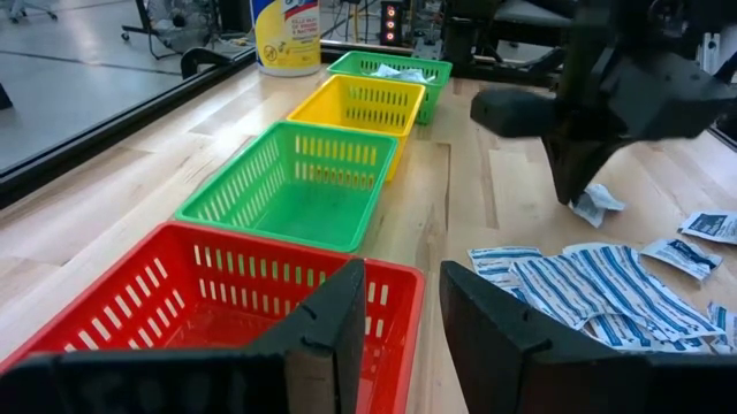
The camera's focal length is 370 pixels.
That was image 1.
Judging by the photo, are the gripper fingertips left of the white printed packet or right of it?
Left.
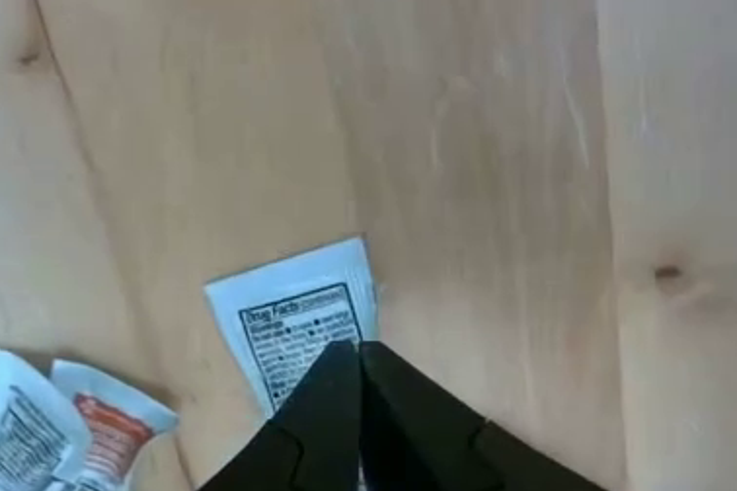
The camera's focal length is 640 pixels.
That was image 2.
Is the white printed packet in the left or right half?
Left.
